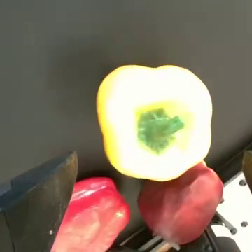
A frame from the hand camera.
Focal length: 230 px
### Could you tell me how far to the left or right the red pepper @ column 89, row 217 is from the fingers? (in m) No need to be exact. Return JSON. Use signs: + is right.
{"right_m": -0.06}

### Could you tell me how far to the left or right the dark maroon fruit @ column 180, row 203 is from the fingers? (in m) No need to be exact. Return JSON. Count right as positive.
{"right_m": 0.02}

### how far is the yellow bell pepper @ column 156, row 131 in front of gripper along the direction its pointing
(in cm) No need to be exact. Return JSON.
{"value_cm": 3}

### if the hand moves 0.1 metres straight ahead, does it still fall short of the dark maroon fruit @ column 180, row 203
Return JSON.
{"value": false}

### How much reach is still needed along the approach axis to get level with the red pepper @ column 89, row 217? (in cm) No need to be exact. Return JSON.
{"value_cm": 5}

